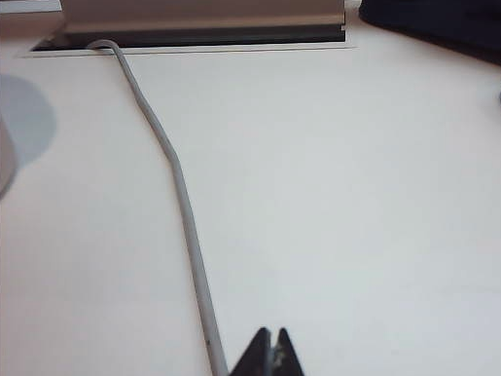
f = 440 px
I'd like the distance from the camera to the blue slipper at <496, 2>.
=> Around 16.1 inches
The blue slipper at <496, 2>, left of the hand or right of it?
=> Right
